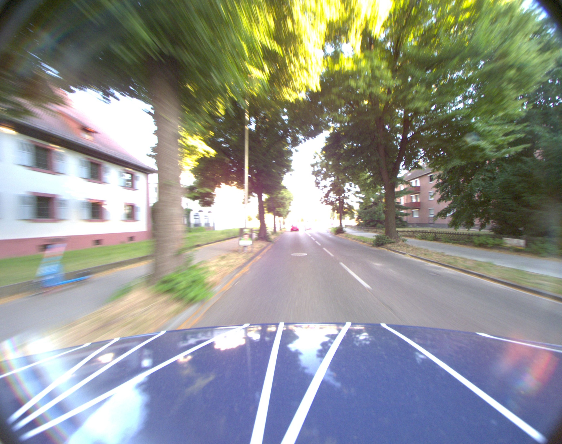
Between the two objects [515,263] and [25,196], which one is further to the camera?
[25,196]

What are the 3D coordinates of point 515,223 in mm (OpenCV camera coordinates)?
(11478, -49, 9697)

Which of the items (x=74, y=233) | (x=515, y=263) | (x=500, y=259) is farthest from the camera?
(x=74, y=233)

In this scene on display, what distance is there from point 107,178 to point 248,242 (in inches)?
569

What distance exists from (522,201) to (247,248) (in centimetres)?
1398

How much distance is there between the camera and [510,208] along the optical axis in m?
9.70

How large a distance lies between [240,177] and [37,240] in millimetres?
12362

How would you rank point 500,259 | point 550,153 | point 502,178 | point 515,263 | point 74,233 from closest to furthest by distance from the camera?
point 515,263 → point 500,259 → point 550,153 → point 502,178 → point 74,233

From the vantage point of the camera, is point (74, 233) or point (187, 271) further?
point (74, 233)

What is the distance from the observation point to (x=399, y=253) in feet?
32.2

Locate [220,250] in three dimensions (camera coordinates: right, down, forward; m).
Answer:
(-3.62, 1.57, 11.63)

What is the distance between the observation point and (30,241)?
36.8 ft

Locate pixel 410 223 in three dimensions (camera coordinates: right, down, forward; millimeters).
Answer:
(24913, -80, 38257)

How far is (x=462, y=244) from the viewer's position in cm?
1120

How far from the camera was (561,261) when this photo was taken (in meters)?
7.05

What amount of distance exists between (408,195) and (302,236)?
28609 millimetres

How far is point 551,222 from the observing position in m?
8.30

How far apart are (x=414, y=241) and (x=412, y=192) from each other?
2700cm

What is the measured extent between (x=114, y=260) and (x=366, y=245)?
1445cm

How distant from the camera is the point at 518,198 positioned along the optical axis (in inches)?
395

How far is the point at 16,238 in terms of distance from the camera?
1070 centimetres

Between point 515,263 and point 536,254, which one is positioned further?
point 536,254

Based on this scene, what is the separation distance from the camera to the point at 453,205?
44.3 ft
